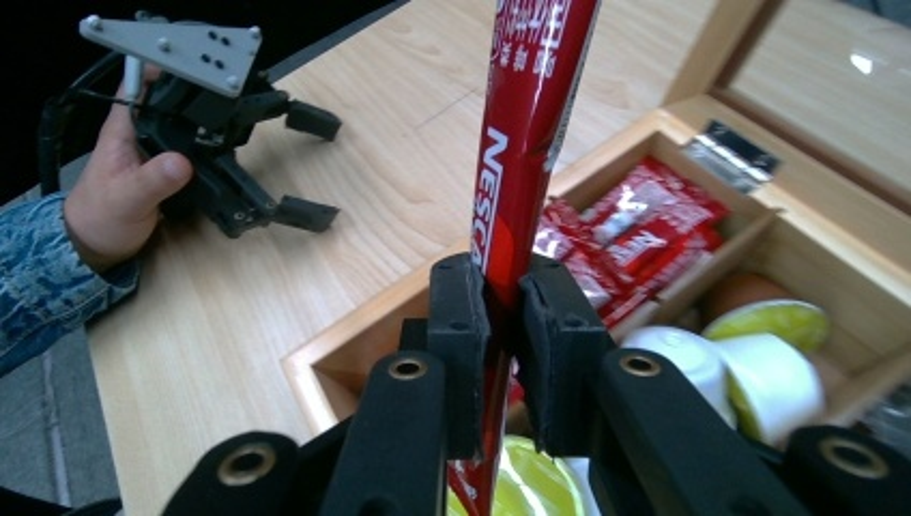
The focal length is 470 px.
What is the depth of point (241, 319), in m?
0.316
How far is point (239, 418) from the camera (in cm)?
28.2
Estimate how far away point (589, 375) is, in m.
0.076
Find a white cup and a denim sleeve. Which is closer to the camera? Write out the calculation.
White cup: pixel (776, 394), depth ≈ 17.8 cm
Denim sleeve: pixel (54, 295), depth ≈ 29.8 cm
Comparison: 17.8 < 29.8
Closer to the camera: white cup
